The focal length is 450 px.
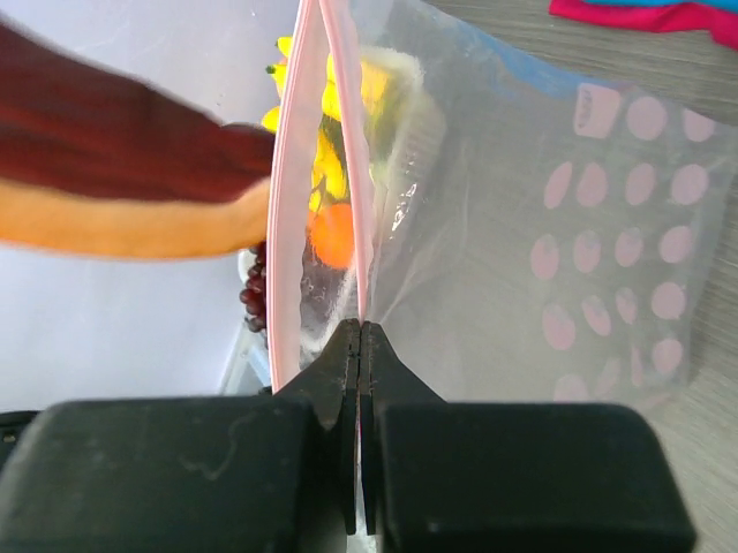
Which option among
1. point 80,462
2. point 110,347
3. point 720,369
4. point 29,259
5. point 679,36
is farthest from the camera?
point 110,347

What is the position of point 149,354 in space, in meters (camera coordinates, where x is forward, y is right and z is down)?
(0.784, -0.387, 0.137)

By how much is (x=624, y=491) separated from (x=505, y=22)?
56.9 cm

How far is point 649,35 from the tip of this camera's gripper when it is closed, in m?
0.41

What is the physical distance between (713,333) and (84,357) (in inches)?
32.14

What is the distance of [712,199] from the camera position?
345 millimetres

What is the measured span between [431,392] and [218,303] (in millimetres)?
788

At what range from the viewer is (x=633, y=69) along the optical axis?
396 millimetres

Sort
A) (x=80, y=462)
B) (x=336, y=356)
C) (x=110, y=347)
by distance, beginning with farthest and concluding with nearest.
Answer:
(x=110, y=347)
(x=336, y=356)
(x=80, y=462)

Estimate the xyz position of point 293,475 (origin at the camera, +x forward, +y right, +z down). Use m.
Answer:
(0.037, -0.006, 0.016)

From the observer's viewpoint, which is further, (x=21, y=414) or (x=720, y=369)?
(x=21, y=414)

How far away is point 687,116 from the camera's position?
361 mm

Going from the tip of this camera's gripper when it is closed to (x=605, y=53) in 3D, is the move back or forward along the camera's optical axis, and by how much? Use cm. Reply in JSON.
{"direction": "forward", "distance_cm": 26.6}

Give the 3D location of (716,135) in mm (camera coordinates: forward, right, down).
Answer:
(347, 269, -109)

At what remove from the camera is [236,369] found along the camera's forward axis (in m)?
0.88

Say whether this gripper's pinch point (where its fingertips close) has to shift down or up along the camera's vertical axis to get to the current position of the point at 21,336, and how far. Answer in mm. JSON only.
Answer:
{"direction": "down", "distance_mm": 70}

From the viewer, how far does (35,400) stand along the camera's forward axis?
707 millimetres

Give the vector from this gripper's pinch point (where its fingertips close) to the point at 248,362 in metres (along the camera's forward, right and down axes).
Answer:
(0.697, -0.227, 0.144)

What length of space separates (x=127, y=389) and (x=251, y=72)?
0.58 m

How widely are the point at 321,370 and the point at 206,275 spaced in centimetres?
73.1

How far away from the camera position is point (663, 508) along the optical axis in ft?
0.10

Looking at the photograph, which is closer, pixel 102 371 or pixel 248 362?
pixel 102 371

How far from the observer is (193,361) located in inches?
33.22

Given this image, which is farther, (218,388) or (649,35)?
(218,388)

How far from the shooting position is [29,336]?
2.136 feet

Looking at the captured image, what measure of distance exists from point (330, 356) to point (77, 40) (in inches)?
24.09

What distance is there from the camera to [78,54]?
53.2 centimetres
